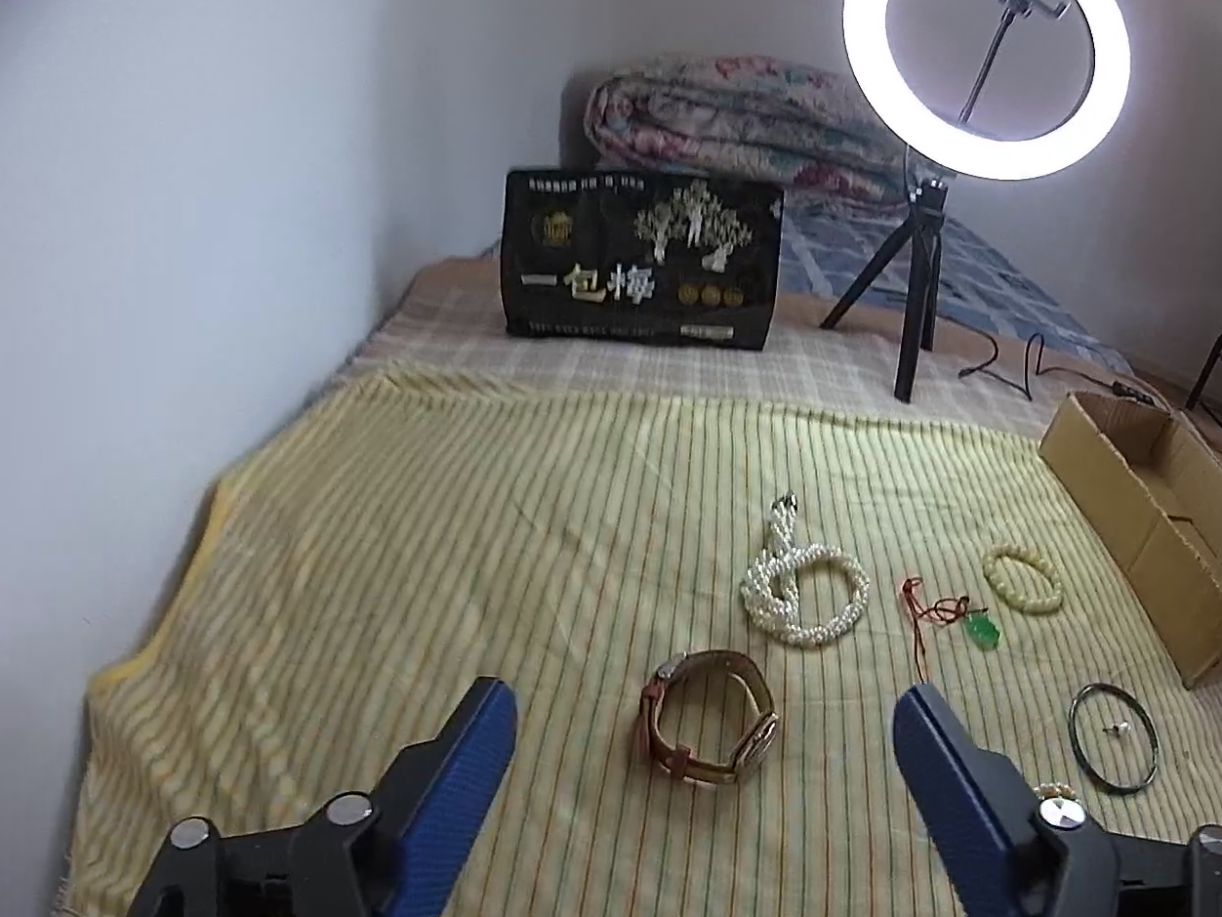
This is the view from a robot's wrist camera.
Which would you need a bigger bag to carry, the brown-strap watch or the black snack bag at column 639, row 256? the black snack bag
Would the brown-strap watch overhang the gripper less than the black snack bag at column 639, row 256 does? yes
